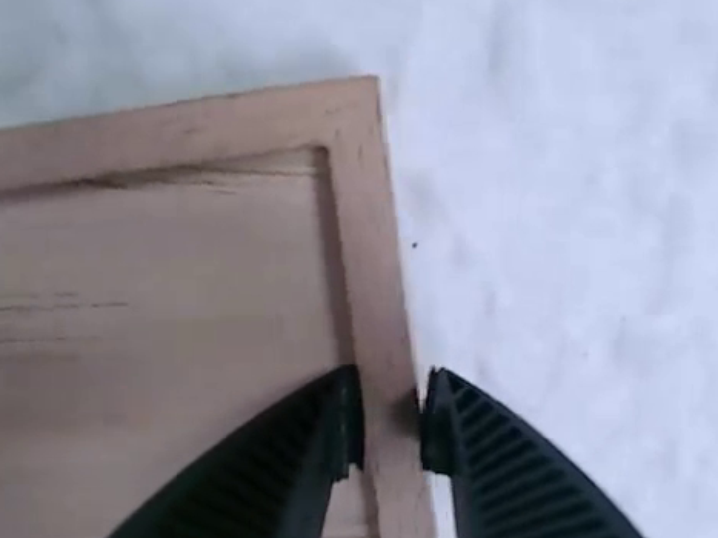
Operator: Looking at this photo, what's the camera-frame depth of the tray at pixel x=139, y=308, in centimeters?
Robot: 12.6 centimeters or so.
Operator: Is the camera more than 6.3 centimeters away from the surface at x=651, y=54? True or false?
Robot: True.
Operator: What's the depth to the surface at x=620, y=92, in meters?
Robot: Somewhere near 0.113 meters.
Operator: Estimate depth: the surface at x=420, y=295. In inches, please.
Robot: Approximately 4.9 inches.
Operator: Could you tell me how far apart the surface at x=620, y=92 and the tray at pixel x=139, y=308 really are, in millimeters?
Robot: Around 90 millimeters, point to point.
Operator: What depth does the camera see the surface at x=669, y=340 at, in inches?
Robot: Estimated at 4.7 inches.
